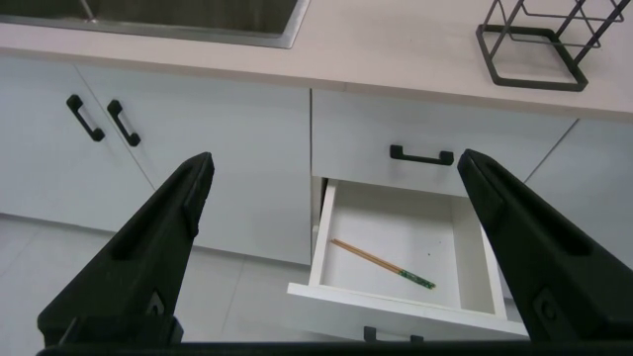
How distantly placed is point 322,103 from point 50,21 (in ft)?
1.601

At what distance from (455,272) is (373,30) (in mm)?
522

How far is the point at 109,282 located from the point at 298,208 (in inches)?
25.73

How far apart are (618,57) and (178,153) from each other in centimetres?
77.5

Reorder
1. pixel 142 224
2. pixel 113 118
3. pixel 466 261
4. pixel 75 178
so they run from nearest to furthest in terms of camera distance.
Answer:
pixel 142 224, pixel 113 118, pixel 466 261, pixel 75 178

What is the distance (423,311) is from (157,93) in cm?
55.1

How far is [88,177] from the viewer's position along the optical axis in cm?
78.0

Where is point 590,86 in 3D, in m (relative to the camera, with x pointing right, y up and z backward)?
(0.379, 0.130, -0.438)

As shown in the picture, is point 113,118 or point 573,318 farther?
point 113,118

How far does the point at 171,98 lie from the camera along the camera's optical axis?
1.742 ft

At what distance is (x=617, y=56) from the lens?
0.496m

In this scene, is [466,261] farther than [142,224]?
Yes

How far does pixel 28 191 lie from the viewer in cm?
89.3

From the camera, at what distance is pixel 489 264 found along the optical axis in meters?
0.570

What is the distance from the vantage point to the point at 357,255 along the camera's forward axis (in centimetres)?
71.3

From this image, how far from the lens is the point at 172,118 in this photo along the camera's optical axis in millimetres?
568

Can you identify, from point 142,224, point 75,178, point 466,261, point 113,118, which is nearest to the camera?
point 142,224

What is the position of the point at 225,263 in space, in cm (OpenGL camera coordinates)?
(-29.8, -26.9, -104.1)

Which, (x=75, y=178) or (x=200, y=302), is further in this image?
(x=200, y=302)

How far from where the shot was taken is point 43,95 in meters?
0.581

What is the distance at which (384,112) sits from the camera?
0.484m

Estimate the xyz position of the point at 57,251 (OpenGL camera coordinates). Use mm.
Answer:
(-892, -245, -1090)

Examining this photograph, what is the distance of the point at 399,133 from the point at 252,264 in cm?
71.7
